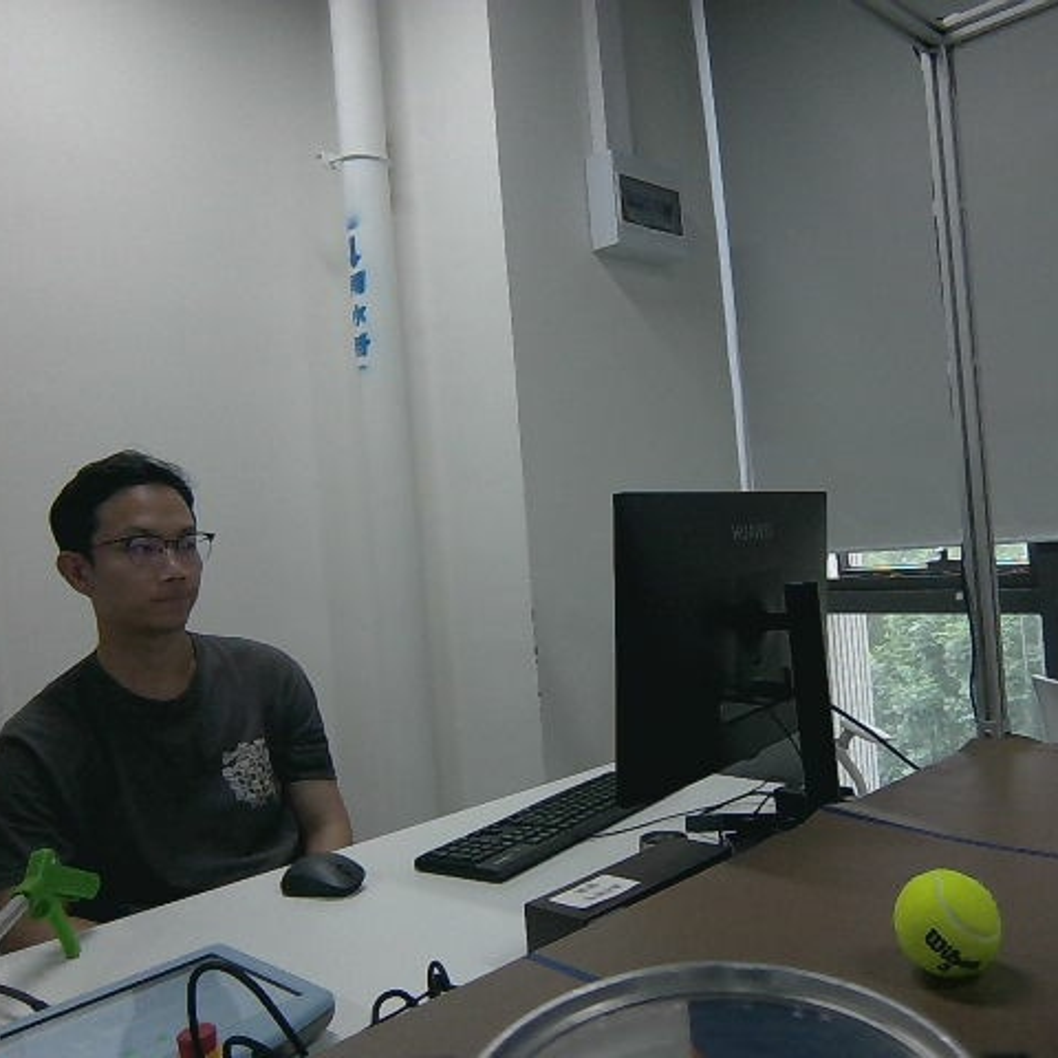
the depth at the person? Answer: around 145.3cm
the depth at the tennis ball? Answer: around 65.2cm
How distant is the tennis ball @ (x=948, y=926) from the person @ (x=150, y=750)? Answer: around 120.3cm
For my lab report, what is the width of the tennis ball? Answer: around 6.8cm
